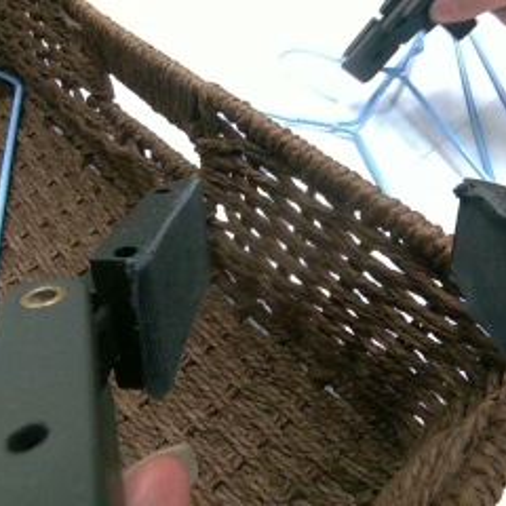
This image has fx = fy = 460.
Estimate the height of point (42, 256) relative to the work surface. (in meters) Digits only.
0.000
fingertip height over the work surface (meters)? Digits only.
0.132
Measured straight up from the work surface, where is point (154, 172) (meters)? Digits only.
0.051
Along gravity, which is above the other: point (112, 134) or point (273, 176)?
point (273, 176)
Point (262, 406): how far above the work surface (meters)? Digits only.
0.000
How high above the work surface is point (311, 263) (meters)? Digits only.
0.073
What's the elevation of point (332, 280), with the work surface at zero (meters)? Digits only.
0.073
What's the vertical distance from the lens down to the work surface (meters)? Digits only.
0.215
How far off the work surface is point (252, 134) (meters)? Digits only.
0.108
